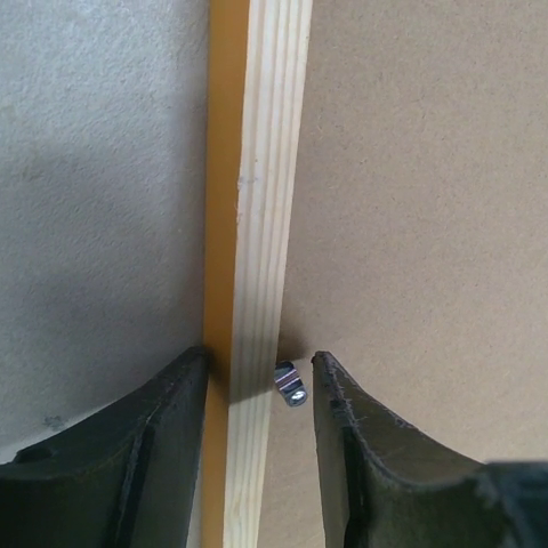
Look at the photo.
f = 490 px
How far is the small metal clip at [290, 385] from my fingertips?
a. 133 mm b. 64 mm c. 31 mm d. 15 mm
d
